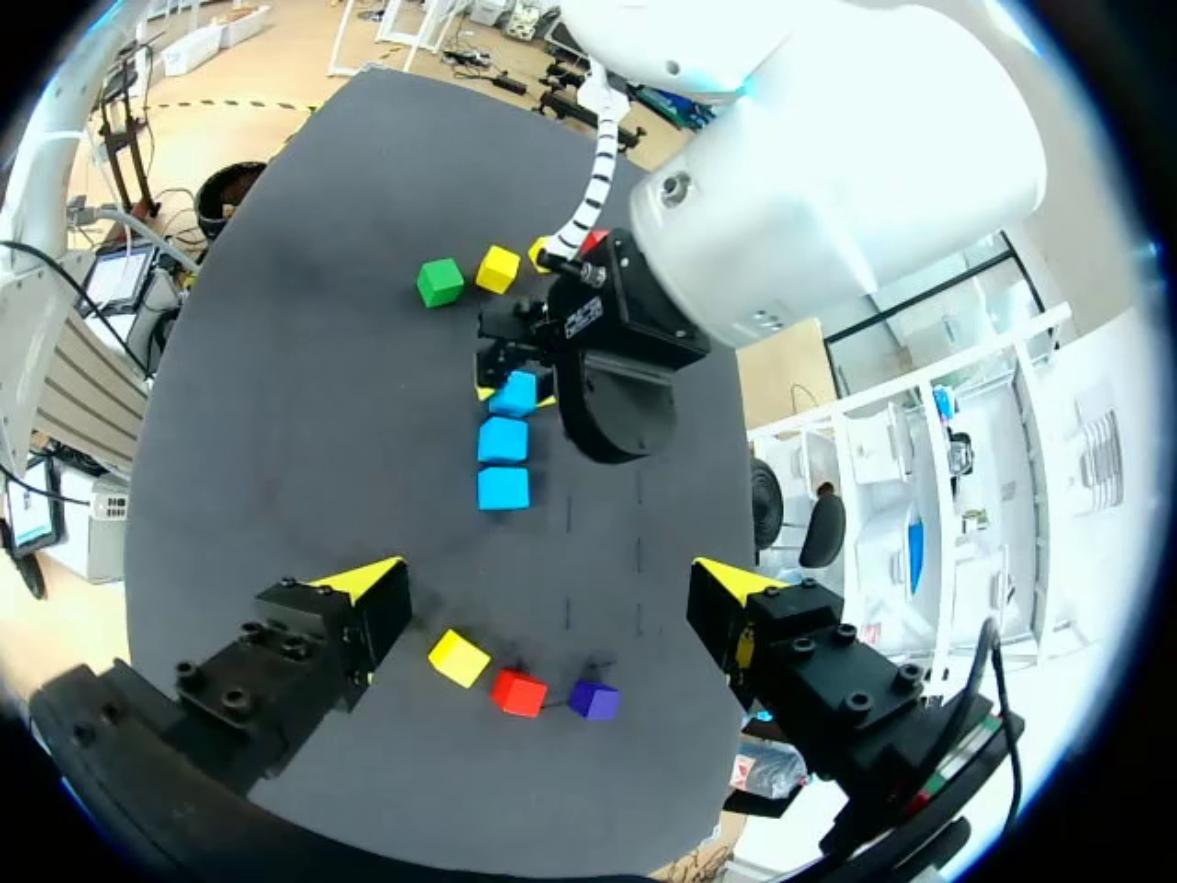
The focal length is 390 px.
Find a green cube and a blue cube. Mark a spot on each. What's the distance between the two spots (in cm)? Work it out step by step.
Green cube: pixel (438, 284), depth ~ 30.2 cm
Blue cube: pixel (501, 482), depth ~ 28.8 cm
Offset across the image ~ 17.3 cm
Depth offset = 30.2 - 28.8 = 1.4 cm
Straight-line distance = sqrt(offset across the image**2 + depth offset**2) = sqrt(17.3**2 + 1.4**2) = 17.4 cm
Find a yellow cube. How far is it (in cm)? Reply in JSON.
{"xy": [455, 657], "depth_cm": 23.1}
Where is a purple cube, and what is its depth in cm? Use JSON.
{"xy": [594, 699], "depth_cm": 27.2}
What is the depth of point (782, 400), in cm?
216.7
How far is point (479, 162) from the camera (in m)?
0.404
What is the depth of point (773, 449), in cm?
155.1
